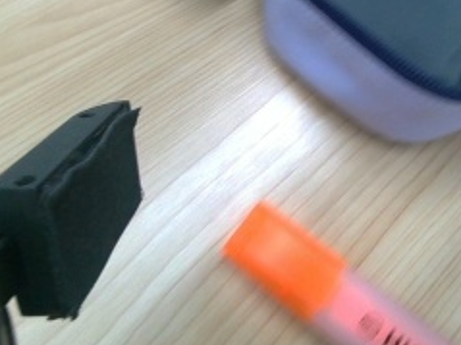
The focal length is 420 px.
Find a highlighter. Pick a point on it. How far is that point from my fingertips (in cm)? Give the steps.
Where the fingertips would meet: pixel (315, 138), depth ≈ 11.2 cm
Highlighter: pixel (303, 274), depth ≈ 14.5 cm
Ahead = object depth - fingertip depth = 14.5 - 11.2 = 3.3 cm
Right of the fingertips ≈ -0.1 cm
Down from the fingertips ≈ 4.8 cm
Straight-line distance = √(ahead² + right² + down²) = √(3.3² + (-0.1)² + 4.8²) = 5.8 cm
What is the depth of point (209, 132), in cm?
18.0
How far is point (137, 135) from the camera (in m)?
0.18
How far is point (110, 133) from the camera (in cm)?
8.7
